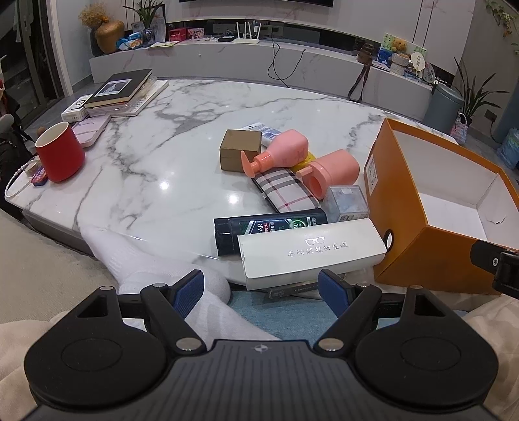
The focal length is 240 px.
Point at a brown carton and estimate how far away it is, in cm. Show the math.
Pixel: (240, 149)
Endpoints: (219, 150), (260, 152)
Size in pixels = √((260 − 219)² + (152 − 150)²) = 41 px
True size ≈ 6.2 cm
Distance = focal length × true size / size in pixels = 240 × 6.2 / 41 = 36.3 cm
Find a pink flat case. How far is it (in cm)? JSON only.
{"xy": [90, 130], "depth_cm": 44.8}
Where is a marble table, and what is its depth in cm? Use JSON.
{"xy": [162, 155], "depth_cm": 41.0}
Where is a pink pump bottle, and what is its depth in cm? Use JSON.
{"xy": [282, 152], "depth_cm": 34.5}
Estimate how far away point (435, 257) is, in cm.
21.2
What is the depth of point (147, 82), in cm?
58.1
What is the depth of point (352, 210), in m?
0.29
